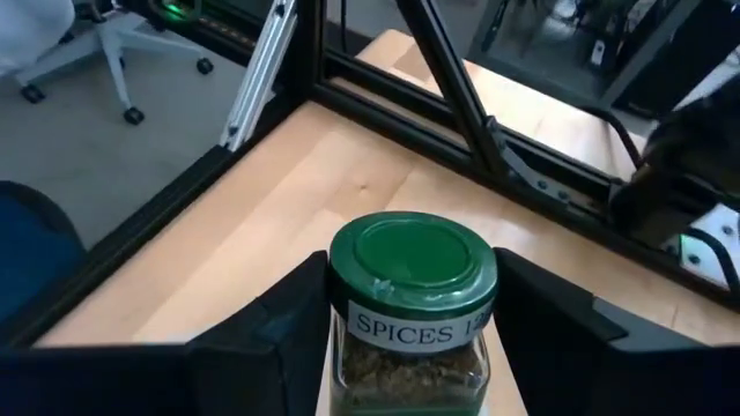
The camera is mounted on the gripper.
vertical gripper-frame offset to the lid seen at <412, 265>? (in inches) -> up 0.4 inches
How far are you from the green-lidded spice jar seen at <412, 303>? Measure from the fingertips. (in inches) -> 1.1 inches
